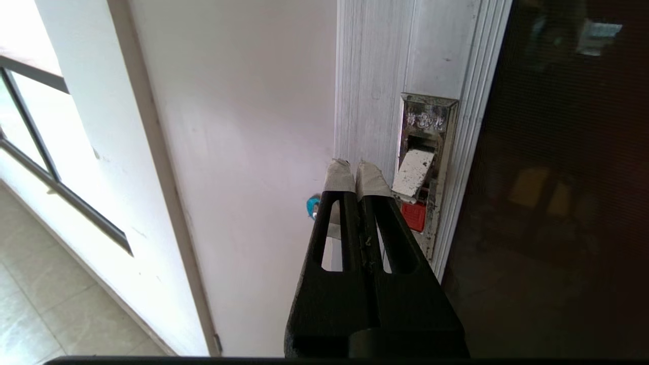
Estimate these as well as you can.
Operator: narrower than 3 centimeters, the latch at (422,175)? Answer yes or no.
Robot: yes
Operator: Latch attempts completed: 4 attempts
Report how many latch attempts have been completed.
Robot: 4 attempts
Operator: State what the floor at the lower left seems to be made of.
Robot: tile
Operator: For this image, determine the depth of the latch at (422,175). [centimetres]
Robot: 17.3 centimeters
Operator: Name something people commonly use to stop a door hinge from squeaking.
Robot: lubricating oil
Operator: I need the length of the latch at (422,175). [centimetres]
Robot: 2.8 centimeters
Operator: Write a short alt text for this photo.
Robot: A black two-fingered gripper with pale wrapped tips reaches toward a worn latch on a light-coloured frame.
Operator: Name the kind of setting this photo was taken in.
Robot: indoors, by a door or window frame
